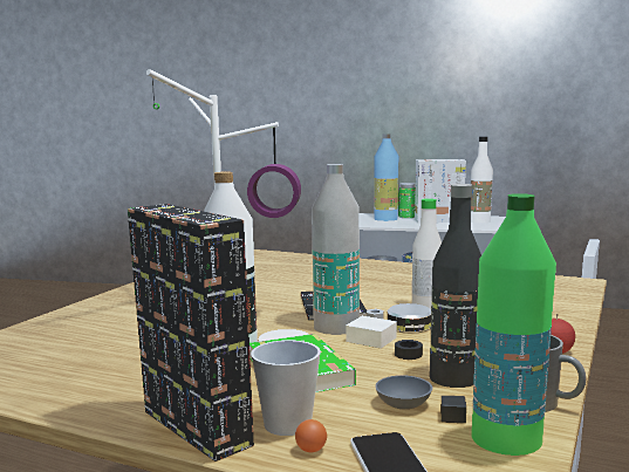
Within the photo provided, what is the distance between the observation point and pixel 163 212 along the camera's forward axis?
0.835 m

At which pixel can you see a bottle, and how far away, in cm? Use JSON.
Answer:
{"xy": [513, 334], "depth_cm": 76.7}

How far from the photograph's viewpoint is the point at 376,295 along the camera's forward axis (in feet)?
4.883

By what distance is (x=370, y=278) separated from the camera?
1.641 meters

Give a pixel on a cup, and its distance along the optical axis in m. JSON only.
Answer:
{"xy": [286, 383], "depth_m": 0.830}

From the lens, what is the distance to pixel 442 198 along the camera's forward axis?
239.1 centimetres

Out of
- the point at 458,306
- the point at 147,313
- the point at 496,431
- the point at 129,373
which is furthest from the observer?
the point at 129,373

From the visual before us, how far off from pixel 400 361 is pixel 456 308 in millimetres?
179

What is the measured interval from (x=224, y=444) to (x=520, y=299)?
39.2 cm

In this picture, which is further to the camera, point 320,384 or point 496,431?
point 320,384

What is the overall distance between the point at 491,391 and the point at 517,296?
124 mm

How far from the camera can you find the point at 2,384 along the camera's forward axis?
1036mm

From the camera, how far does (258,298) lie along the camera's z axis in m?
1.487

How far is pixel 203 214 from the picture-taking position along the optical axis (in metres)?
0.811

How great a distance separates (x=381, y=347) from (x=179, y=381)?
43.5 centimetres

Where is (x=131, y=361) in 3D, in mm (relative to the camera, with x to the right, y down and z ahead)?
(-310, 213, 1124)

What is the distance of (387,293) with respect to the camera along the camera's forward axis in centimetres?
150.6

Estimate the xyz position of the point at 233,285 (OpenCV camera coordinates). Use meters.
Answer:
(-0.094, 0.058, 0.777)
